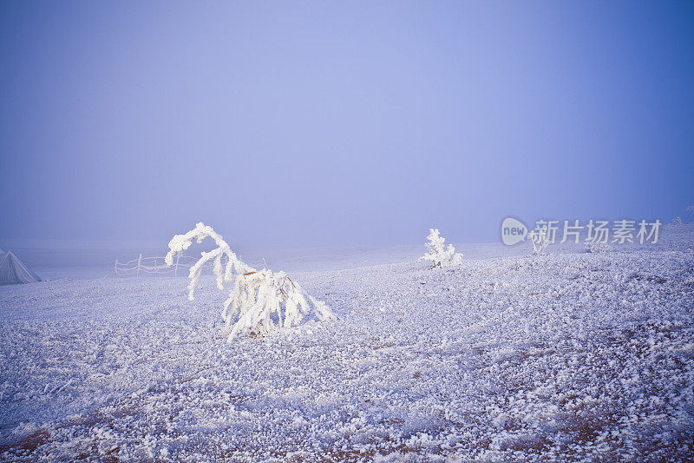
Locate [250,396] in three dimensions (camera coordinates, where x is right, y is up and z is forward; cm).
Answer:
(-99, -169, 360)

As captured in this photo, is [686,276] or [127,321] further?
[127,321]

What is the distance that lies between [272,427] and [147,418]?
1.25 meters

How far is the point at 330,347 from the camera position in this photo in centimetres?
473

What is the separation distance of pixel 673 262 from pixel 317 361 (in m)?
7.23

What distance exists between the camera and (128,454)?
278 cm

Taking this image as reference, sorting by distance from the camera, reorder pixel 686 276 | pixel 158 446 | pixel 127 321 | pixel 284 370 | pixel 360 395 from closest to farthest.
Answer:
pixel 158 446 → pixel 360 395 → pixel 284 370 → pixel 686 276 → pixel 127 321

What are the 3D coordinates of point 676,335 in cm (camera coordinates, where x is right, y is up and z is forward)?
(358, -113, 382)

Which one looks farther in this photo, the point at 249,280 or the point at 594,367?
the point at 249,280

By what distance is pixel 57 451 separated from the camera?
112 inches

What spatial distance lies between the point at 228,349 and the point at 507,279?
5537 millimetres

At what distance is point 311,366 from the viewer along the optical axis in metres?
4.20

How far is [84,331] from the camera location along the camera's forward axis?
625cm

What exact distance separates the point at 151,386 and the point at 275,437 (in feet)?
6.25

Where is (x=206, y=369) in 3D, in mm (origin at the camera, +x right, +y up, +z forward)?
(-1731, -1694, 4316)

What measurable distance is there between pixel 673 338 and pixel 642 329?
1.13 ft

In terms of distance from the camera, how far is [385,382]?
12.2 feet

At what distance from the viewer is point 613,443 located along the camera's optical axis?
7.97 feet

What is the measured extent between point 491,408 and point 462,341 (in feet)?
5.19

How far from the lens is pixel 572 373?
3.43m

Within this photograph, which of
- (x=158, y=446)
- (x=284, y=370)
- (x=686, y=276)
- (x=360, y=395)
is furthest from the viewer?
(x=686, y=276)

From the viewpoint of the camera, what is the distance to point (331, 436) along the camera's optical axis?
2.85 meters

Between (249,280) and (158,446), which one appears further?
(249,280)
